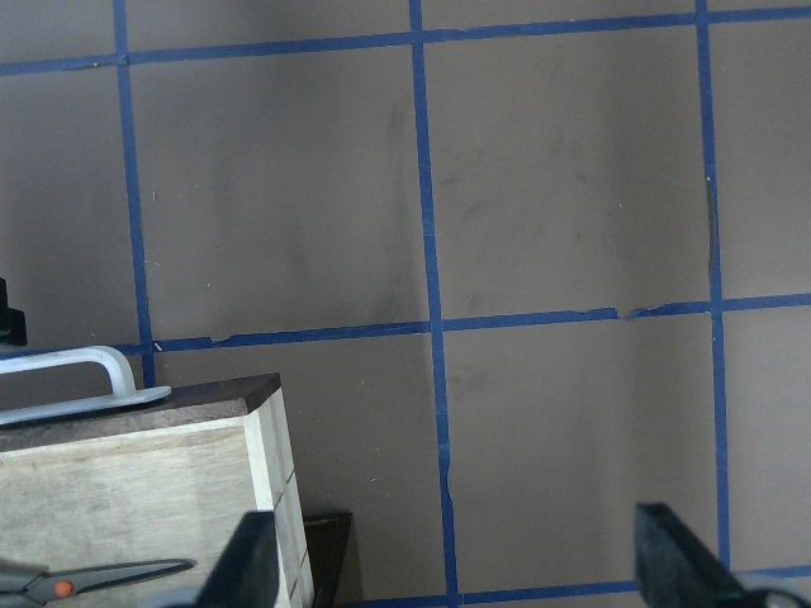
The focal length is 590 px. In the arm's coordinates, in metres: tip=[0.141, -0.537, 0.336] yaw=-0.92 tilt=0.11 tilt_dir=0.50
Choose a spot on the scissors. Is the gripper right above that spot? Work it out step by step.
Scissors: at (27, 585)
Going straight down, the gripper lands at: (420, 377)
Gap right in the image ≈ -0.259 m
Gap up in the image ≈ -0.114 m
Image right, in the arm's axes = (cos(yaw), sin(yaw)) = (cos(-0.92), sin(-0.92)) = (0.606, -0.796)
Image up, in the arm's axes = (-sin(yaw), cos(yaw)) = (0.796, 0.606)
Move = gap right × image right + gap up × image up = -0.259 × (0.606, -0.796) + (-0.114) × (0.796, 0.606) = (-0.248, 0.137) m
New position = tip + move = (0.141, -0.537) + (-0.248, 0.137) = (-0.107, -0.400) m
Length of the move = √((-0.248)² + 0.137²) = 0.283 m
Lined up (within 0.02 m)? 0.283 ≥ 0.02, so no
